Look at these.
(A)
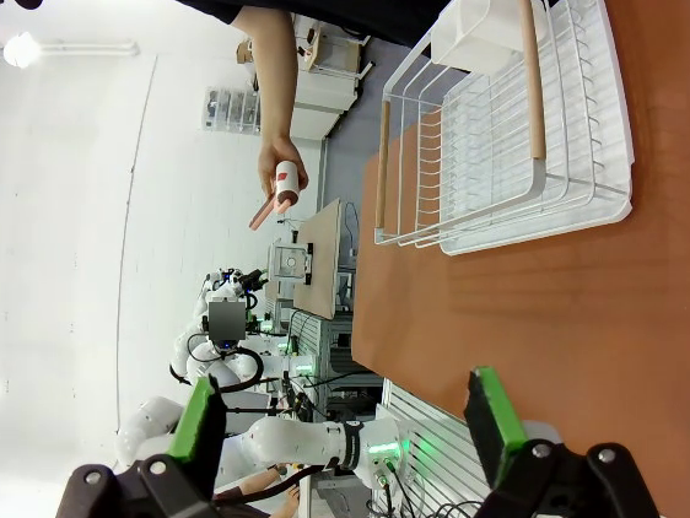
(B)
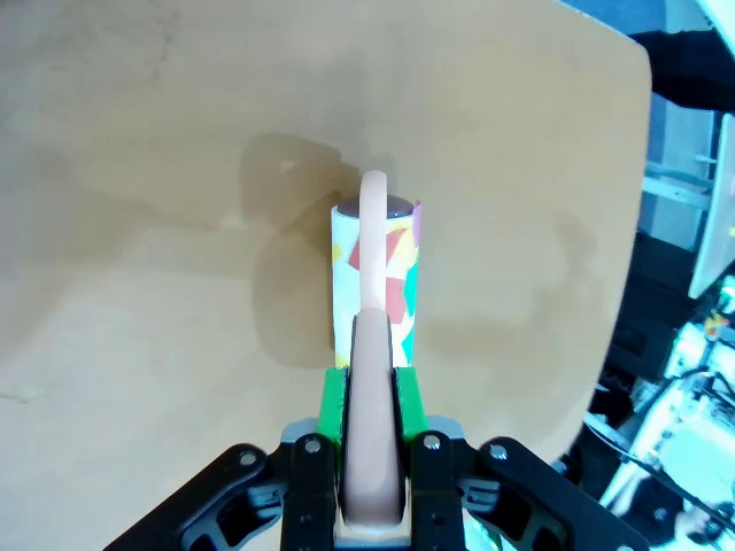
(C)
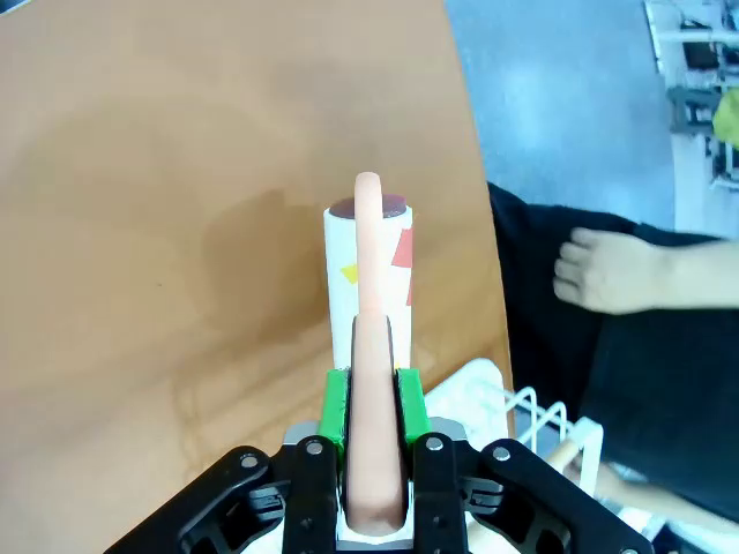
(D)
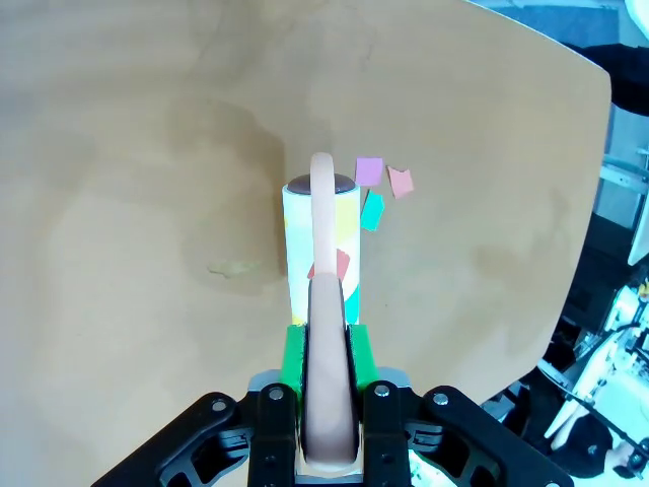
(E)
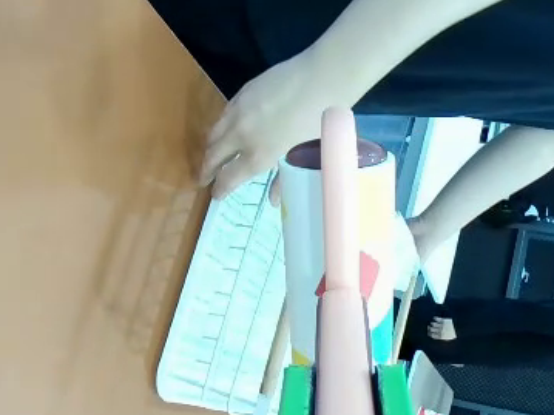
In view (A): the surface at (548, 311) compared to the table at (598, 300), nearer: the table at (598, 300)
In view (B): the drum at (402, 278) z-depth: 20 cm
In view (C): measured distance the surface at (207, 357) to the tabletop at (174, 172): 11 cm
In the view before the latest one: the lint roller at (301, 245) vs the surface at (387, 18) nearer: the lint roller at (301, 245)
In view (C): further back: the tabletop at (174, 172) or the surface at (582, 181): the surface at (582, 181)
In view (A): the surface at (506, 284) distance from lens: 62 cm
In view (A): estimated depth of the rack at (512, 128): 62 cm
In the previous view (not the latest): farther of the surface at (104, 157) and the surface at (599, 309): the surface at (599, 309)
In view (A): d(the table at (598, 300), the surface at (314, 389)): 165 cm
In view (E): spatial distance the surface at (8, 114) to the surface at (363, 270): 30 cm
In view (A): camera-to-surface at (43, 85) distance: 329 cm
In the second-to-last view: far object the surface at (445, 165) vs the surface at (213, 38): the surface at (445, 165)
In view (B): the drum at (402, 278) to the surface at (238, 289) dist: 9 cm
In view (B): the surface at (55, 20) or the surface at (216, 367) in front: the surface at (55, 20)
